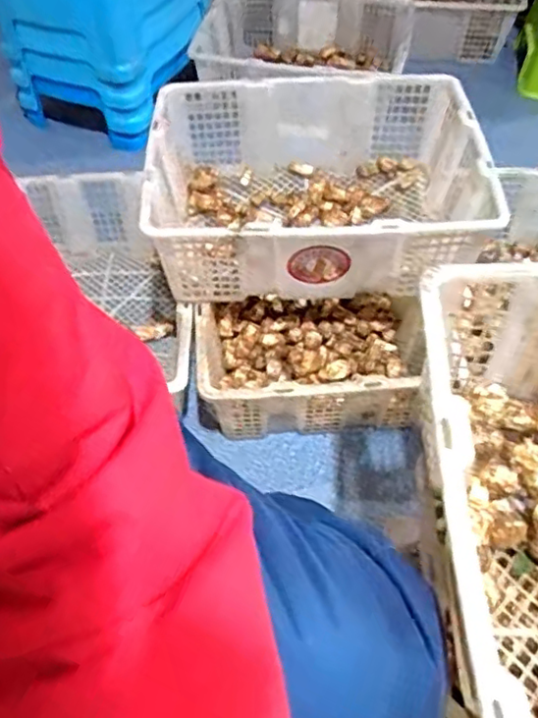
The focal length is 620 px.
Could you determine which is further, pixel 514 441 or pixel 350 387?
pixel 350 387

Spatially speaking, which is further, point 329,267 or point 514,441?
point 329,267

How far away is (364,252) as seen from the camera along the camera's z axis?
2.660 feet

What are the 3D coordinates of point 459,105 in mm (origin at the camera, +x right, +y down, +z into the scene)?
(280, -372, 907)

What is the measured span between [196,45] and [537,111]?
0.851 m

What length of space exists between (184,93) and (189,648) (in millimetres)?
922

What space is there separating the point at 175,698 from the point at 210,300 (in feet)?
2.355

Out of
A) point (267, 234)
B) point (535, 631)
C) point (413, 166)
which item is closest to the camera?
point (535, 631)

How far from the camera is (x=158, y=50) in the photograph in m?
1.304

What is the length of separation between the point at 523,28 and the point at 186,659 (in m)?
1.691

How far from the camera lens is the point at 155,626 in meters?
0.235

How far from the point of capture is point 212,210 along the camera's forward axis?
100.9 centimetres

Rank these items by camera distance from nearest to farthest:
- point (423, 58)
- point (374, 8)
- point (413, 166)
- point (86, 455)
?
point (86, 455) < point (413, 166) < point (374, 8) < point (423, 58)

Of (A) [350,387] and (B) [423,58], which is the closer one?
(A) [350,387]

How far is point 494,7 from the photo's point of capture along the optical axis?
1512 millimetres

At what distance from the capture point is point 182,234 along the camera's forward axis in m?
0.769

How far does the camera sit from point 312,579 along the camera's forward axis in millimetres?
382

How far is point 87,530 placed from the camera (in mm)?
233

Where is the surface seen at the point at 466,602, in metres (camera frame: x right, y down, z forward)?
(0.112, 0.137, 0.363)

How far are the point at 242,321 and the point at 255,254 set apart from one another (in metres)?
0.194

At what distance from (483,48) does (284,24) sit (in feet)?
1.735

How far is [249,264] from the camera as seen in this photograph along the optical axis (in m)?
0.859

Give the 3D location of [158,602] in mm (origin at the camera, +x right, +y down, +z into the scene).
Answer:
(-42, 93, 242)
